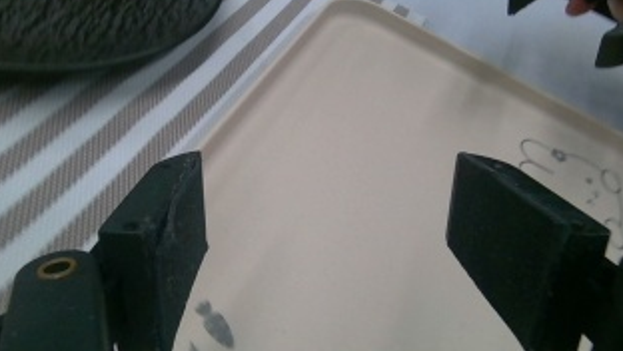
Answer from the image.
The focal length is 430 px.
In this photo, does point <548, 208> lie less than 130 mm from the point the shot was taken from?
Yep.
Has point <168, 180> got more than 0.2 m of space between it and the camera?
Nope.
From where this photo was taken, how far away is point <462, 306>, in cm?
Approximately 20.4 cm.
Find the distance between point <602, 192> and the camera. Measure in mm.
Approximately 288 mm.
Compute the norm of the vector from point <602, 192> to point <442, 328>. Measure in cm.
Approximately 16.8 cm.
